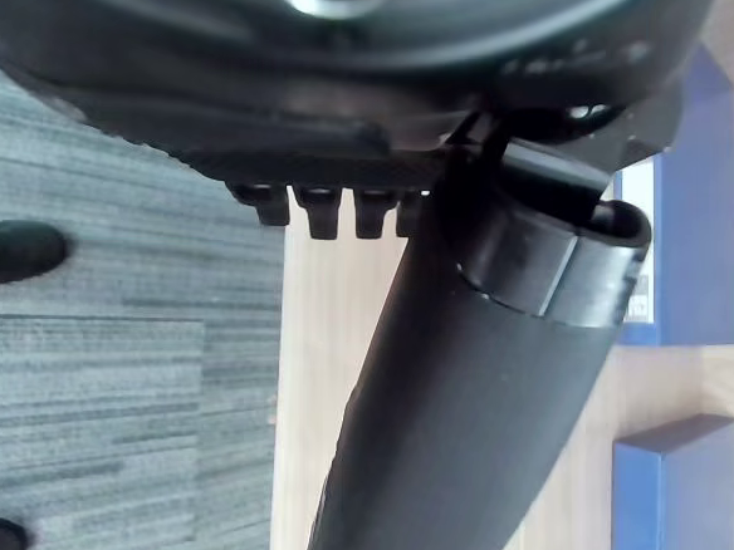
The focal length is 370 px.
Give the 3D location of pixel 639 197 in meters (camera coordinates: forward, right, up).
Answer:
(0.307, 0.224, 0.063)

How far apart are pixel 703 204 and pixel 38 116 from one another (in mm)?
751

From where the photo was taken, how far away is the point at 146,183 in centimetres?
55.5

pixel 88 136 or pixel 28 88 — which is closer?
pixel 28 88

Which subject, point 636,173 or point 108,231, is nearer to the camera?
point 636,173

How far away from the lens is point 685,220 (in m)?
0.31

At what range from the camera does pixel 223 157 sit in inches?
2.64

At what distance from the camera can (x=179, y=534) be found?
1.743 feet

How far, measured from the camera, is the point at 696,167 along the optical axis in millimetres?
332

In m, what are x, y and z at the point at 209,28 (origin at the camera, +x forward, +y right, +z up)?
(0.038, -0.015, 0.023)

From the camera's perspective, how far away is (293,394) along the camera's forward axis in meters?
0.59

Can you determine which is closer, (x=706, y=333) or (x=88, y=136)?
(x=706, y=333)

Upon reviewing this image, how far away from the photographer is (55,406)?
0.48 meters

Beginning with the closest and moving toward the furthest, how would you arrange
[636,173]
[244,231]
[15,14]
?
[15,14]
[636,173]
[244,231]

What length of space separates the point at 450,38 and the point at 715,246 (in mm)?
454

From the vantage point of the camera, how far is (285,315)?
0.62 meters

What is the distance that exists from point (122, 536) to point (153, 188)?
481 millimetres

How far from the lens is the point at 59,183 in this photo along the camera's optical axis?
0.50m

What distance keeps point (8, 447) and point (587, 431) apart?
633 millimetres

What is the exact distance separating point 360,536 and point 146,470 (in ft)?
1.96

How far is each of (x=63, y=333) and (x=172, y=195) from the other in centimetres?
23.1

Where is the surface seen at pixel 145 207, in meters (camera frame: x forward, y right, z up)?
(0.551, -0.312, 0.094)

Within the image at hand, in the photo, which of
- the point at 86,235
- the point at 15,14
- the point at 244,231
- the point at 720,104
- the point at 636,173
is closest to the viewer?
the point at 15,14
